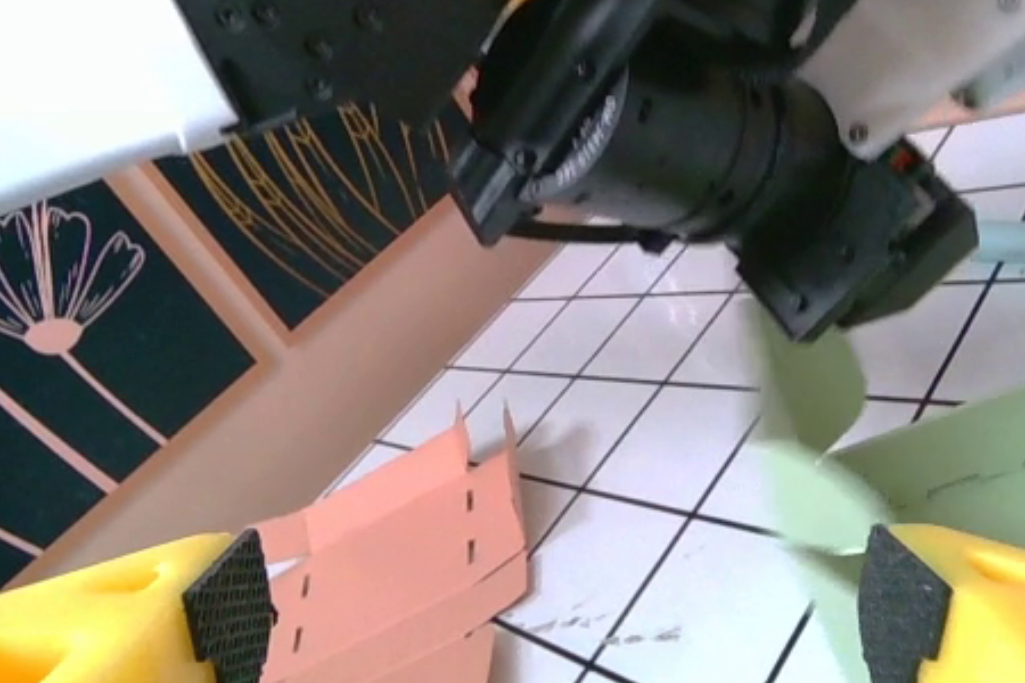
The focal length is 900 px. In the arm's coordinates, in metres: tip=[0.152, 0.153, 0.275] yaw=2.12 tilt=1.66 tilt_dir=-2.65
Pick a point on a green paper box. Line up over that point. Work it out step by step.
Green paper box: pixel (987, 474)
Going straight down, the gripper lands: below the picture
Gap right in the picture ≈ 0.076 m
Gap up in the picture ≈ 0.263 m
Picture right, in the arm's axes = (cos(yaw), sin(yaw)) = (cos(2.12), sin(2.12)) = (-0.522, 0.853)
Picture up, in the arm's axes = (-sin(yaw), cos(yaw)) = (-0.853, -0.522)
Move = gap right × picture right + gap up × picture up = 0.076 × (-0.522, 0.853) + 0.263 × (-0.853, -0.522) = (-0.264, -0.072) m
Goal = tip + move = (0.152, 0.153) + (-0.264, -0.072) = (-0.112, 0.081) m
Length of the move = √((-0.264)² + (-0.072)²) = 0.274 m
Lined up to begin with (within 0.02 m)? 0.274 ≥ 0.02, so no
